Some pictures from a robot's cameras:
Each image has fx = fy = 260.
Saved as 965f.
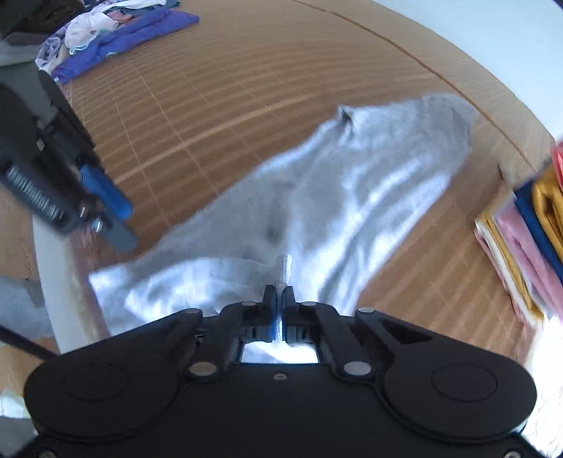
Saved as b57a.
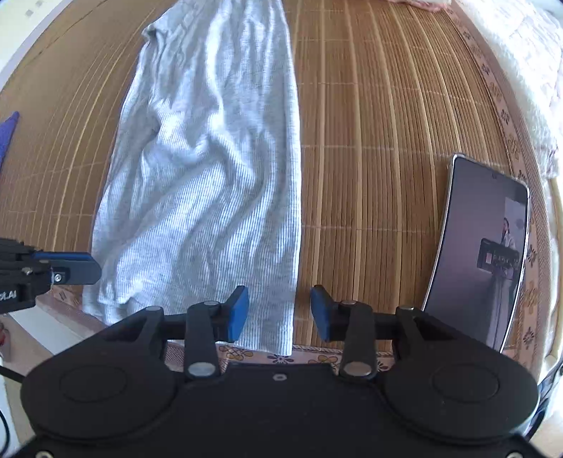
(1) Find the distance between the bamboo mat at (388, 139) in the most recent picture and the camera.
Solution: 8.0 inches, roughly.
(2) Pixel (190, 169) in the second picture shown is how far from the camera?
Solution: Around 9.0 inches.
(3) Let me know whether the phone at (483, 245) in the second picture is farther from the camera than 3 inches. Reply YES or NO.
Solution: YES
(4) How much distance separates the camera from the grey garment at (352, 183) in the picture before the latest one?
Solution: Roughly 11.9 inches from the viewpoint.
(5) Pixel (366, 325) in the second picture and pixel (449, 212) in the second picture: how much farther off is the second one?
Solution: 3.6 inches farther.
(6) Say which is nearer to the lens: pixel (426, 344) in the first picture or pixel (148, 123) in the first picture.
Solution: Pixel (426, 344) in the first picture is the nearer one.
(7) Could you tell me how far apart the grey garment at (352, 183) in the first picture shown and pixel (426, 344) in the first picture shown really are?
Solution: Best guess: 10.3 inches.
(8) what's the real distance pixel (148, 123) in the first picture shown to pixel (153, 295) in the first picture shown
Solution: Around 10.9 inches.
